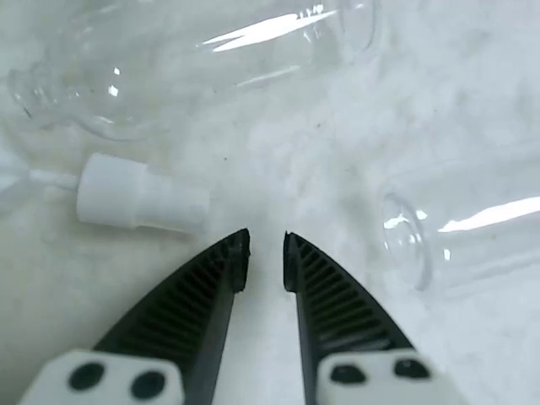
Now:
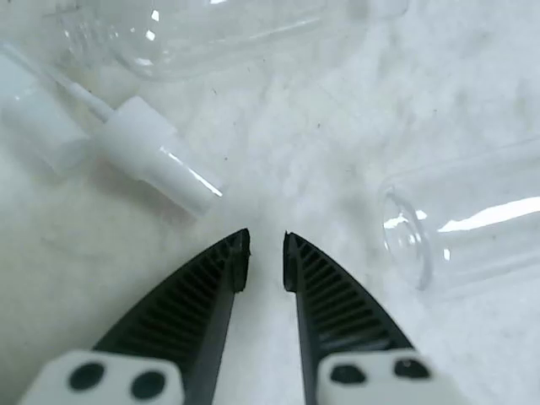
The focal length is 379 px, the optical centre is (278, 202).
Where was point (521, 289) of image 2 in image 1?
[522, 289]
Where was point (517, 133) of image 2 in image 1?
[517, 133]
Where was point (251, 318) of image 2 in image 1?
[251, 317]
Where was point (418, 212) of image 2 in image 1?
[418, 212]
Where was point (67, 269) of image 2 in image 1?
[69, 268]
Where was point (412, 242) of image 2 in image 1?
[412, 242]
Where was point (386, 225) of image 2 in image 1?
[386, 225]
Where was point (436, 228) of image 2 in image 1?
[437, 228]
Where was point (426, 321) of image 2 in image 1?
[426, 320]
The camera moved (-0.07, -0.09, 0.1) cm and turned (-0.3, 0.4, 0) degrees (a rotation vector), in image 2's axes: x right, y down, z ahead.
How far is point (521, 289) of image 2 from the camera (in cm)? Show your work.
Match in image 1: (522, 289)
Lens distortion: small
Corrected for the turn = (522, 289) rotated by (0.3, -0.4, 0) degrees = (518, 287)
Parallax in x = 518 − 521 = -3 px, too small to triangulate
Depth by eye ≈ 16.1 cm
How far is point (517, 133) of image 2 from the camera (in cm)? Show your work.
Match in image 1: (517, 133)
Lens distortion: small
Corrected for the turn = (517, 133) rotated by (0.3, -0.4, 0) degrees = (514, 131)
Parallax in x = 514 − 517 = -3 px, too small to triangulate
Depth by eye ≈ 16.9 cm
